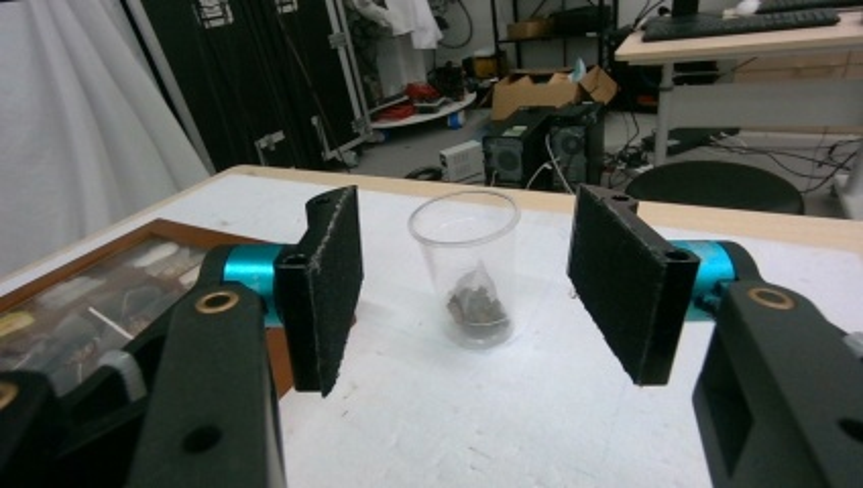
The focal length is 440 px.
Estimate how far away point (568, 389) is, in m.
0.266
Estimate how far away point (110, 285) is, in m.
0.366
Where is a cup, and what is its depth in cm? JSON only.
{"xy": [463, 222], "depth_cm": 30.3}
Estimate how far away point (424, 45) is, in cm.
288.2
